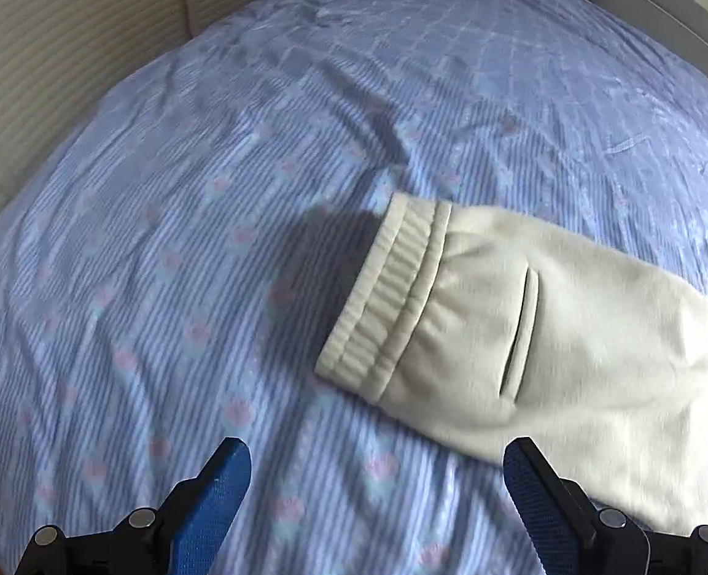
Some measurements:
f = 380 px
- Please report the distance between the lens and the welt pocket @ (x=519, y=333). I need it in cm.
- Roughly 24.7 centimeters
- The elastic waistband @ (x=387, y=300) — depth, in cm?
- Roughly 24.8 centimeters
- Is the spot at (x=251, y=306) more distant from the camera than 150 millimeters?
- Yes
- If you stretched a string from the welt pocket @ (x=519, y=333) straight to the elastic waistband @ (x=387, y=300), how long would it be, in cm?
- Roughly 9.6 centimeters
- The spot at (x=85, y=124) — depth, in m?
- Roughly 0.396 meters
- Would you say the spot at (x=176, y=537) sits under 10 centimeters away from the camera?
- Yes
